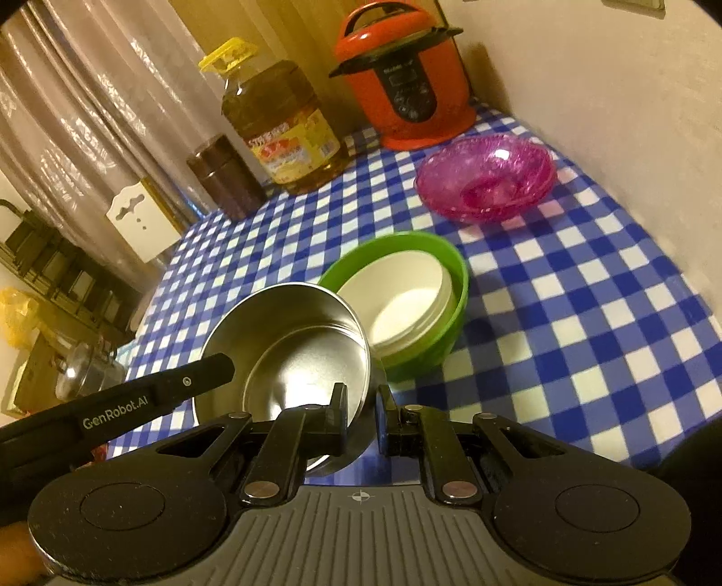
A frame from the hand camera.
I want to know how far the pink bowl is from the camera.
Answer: 41.7 cm.
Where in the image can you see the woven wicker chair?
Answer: No woven wicker chair in this image.
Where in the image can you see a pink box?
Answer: Not in the image.
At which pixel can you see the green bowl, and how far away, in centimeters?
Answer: (433, 347), 24.5 cm
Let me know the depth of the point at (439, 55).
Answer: 42.9 cm.
